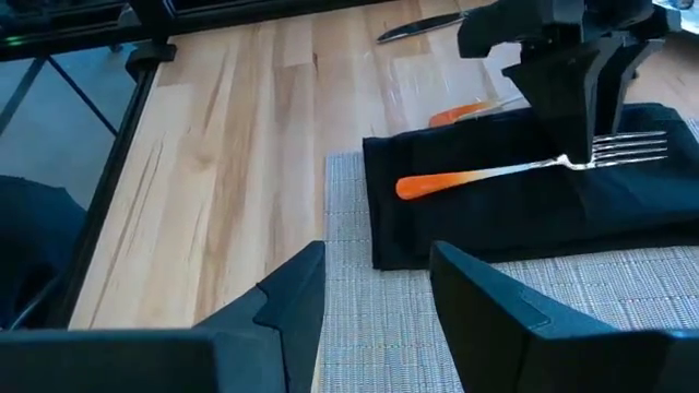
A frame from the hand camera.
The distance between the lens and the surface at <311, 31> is 41.8 centimeters.
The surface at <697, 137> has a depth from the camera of 27.6 centimeters.
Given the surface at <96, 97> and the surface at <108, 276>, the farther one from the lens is the surface at <96, 97>.
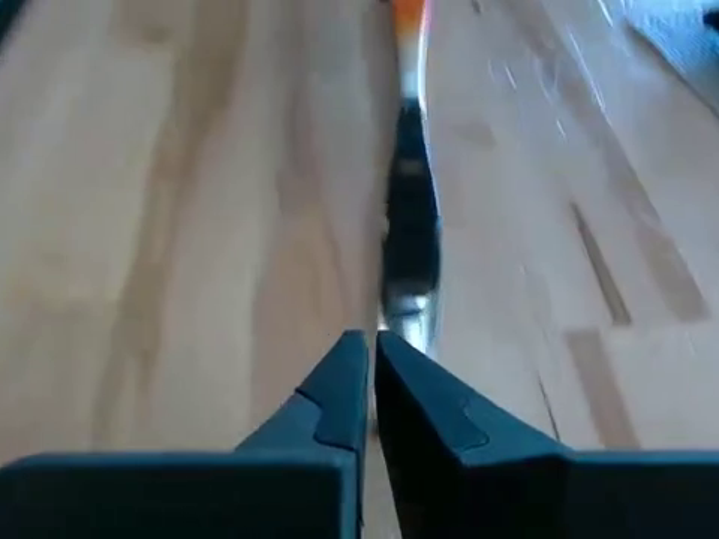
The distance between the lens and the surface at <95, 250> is 16.1 centimeters.
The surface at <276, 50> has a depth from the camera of 22.2 centimeters.
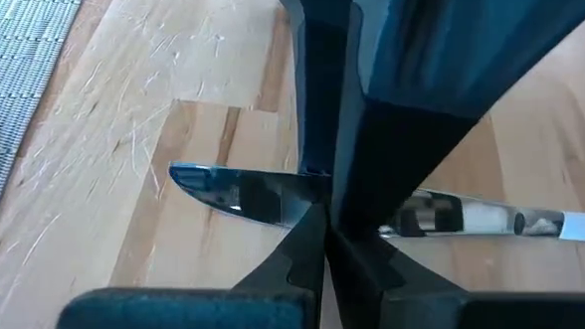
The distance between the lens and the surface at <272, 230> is 10.8 centimeters.
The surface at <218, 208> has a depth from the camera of 11.0 centimeters.
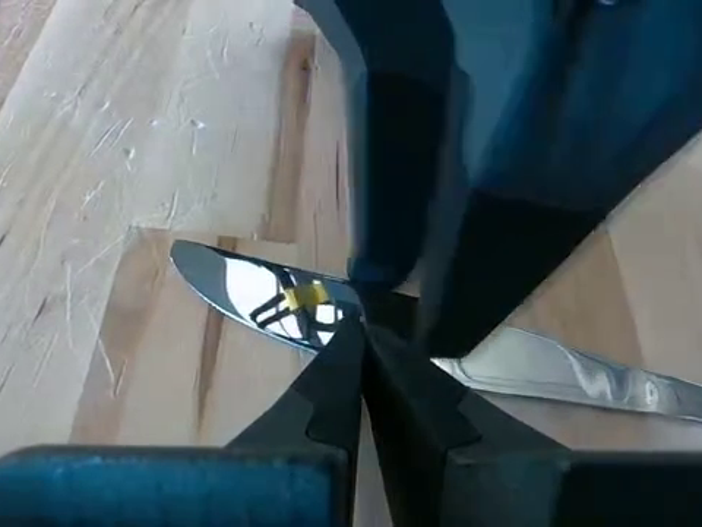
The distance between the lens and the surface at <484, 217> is 8.3 centimeters.
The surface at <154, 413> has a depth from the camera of 9.7 centimeters.
